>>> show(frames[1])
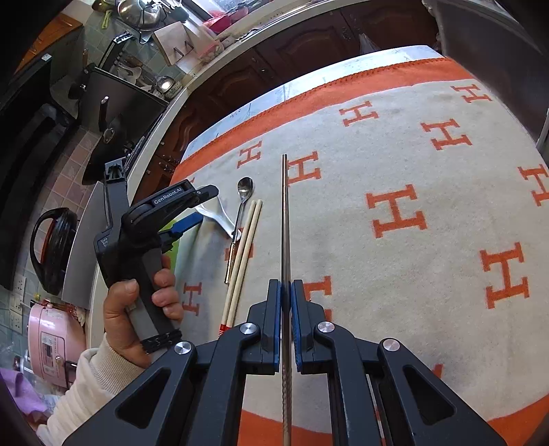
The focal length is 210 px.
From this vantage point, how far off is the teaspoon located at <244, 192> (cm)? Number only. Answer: 27.4
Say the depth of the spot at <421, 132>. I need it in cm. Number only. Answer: 16.9
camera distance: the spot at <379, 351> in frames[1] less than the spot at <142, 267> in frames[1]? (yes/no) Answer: yes
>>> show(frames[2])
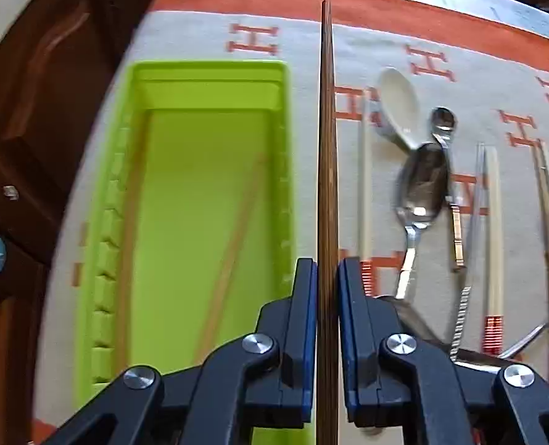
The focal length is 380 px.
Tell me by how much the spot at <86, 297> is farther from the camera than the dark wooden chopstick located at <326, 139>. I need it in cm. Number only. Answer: 4.2
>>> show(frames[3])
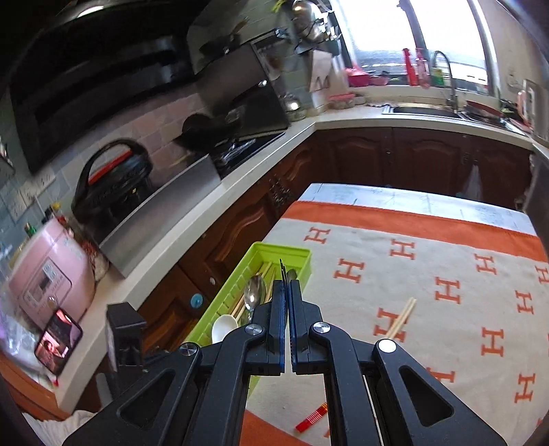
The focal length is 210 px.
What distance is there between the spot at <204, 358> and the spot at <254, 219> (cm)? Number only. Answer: 58.6
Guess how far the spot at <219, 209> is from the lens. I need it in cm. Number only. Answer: 48.4
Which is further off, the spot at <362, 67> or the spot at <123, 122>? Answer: spot at <362, 67>
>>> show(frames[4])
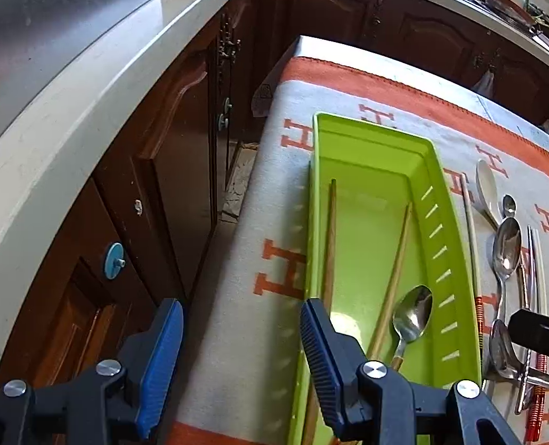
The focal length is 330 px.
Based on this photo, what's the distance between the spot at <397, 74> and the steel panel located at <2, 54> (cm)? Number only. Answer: 50.7
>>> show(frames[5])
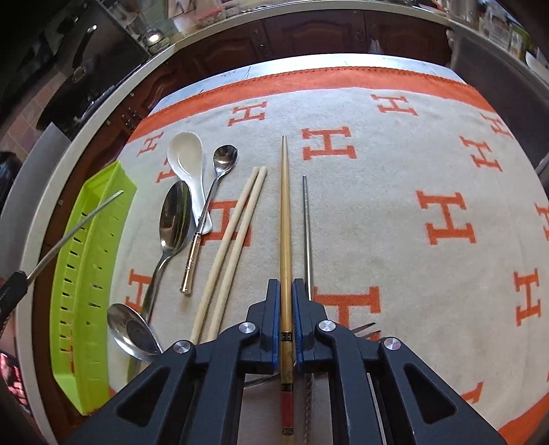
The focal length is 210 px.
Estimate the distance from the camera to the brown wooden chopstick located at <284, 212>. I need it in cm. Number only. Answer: 15.3
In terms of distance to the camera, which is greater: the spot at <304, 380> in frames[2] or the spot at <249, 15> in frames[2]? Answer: spot at <249, 15> in frames[2]
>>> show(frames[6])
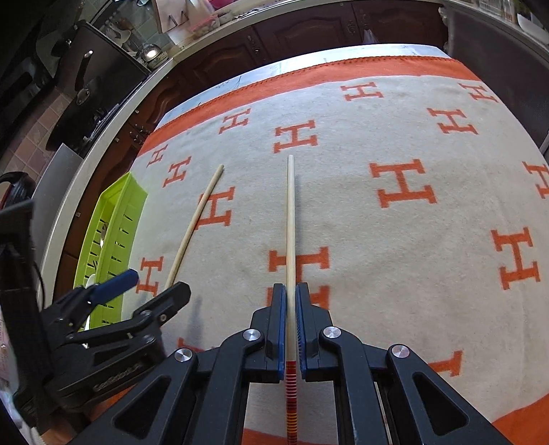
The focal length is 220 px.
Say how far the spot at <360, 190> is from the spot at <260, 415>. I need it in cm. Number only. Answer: 18.8
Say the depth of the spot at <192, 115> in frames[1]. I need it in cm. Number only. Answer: 74.0
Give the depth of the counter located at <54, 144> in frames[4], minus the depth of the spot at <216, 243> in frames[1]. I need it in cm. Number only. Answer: -13.3
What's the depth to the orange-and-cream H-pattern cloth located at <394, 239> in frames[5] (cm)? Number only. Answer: 12.9
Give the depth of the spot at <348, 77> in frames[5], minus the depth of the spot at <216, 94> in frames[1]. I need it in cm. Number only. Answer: -53.9
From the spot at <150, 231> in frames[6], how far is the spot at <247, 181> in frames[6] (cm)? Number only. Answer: 14.8
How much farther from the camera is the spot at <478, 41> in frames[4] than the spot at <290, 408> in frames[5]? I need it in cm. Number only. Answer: 64.9
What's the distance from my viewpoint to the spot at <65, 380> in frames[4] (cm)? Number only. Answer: 21.1
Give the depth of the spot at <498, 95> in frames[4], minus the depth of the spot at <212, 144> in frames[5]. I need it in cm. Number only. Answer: 64.4
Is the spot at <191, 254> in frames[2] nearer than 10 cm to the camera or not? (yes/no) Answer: no
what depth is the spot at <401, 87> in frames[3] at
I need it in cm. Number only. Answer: 92.4
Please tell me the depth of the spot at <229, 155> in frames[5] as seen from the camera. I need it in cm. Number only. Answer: 18.6
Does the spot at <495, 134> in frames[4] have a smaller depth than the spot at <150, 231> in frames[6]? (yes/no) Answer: no
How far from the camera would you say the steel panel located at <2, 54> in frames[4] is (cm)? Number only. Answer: 12.1
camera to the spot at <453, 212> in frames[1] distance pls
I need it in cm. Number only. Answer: 13.1
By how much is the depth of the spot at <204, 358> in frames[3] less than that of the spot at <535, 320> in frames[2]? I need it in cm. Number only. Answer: 16.4
